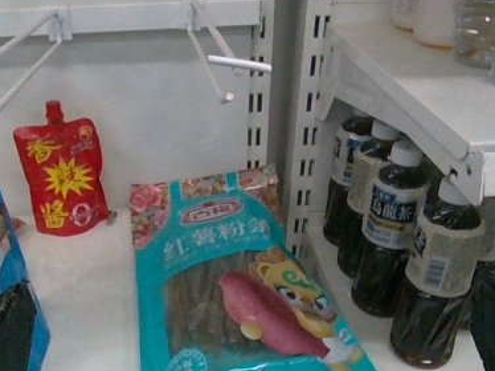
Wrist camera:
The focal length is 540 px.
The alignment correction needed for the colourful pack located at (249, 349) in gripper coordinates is 3.7 centimetres to the right and 28.9 centimetres down.
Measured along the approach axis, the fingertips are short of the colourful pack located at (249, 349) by 25.3 centimetres.
